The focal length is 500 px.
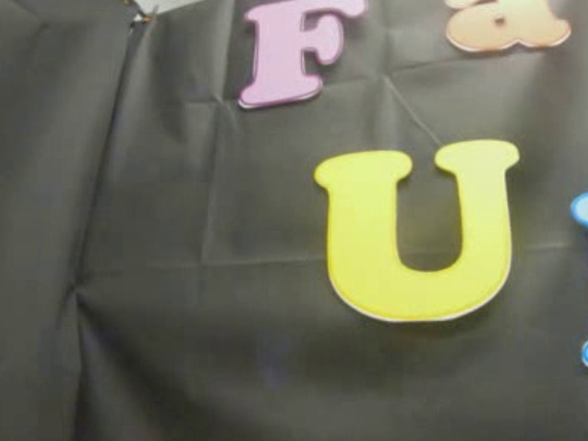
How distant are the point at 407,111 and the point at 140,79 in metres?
0.71

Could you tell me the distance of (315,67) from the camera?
1.05m

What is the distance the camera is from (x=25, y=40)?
951 mm

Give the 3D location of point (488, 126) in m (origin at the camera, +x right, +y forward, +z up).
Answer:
(0.352, 0.829, 0.202)

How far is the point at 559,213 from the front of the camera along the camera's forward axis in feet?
2.35

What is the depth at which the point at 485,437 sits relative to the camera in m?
0.63

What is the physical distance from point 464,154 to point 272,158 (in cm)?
37.1

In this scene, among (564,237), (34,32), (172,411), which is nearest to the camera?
(564,237)

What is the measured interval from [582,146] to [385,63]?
45.2 centimetres

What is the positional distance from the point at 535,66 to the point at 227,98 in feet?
2.22

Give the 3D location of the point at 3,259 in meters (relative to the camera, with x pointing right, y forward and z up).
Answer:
(-0.529, 0.771, -0.064)

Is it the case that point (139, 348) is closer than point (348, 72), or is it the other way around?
point (139, 348)

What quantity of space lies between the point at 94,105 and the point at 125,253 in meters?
0.46

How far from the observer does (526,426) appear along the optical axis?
614 mm

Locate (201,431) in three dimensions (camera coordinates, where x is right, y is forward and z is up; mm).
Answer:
(-170, 784, -424)

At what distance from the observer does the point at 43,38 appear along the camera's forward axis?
1.00m

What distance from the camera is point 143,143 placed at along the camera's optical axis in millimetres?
1074

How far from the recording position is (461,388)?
67.4 centimetres

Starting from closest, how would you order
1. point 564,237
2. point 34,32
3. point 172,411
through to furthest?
point 564,237 < point 172,411 < point 34,32

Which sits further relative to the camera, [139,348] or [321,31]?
[321,31]

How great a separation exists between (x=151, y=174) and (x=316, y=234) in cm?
41.8

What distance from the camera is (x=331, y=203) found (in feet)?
2.84
